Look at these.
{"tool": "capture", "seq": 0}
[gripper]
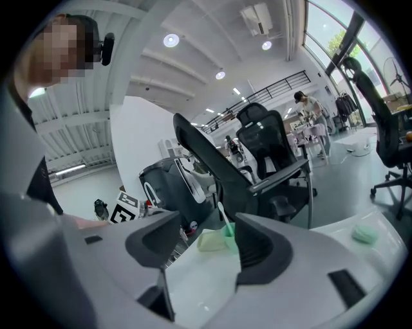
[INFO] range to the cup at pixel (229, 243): 0.24m.
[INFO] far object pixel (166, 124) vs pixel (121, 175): Pixel (166, 124).
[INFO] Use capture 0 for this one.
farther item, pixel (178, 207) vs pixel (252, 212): Pixel (178, 207).
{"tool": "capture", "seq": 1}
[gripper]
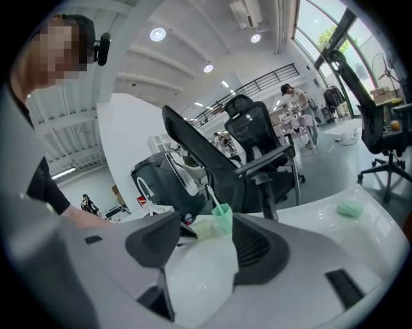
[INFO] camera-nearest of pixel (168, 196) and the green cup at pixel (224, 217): The green cup at pixel (224, 217).
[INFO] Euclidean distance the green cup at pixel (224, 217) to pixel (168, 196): 1.05m.
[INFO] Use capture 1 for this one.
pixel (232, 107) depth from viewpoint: 0.82m.
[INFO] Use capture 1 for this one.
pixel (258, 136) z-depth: 0.84m.
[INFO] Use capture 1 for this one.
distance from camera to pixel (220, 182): 0.57m.
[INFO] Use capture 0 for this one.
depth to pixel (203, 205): 1.43m.
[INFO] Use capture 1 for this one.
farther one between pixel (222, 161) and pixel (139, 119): Pixel (139, 119).
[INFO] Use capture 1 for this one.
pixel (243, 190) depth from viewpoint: 0.35m.
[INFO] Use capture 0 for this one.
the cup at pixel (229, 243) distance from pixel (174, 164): 1.19m.
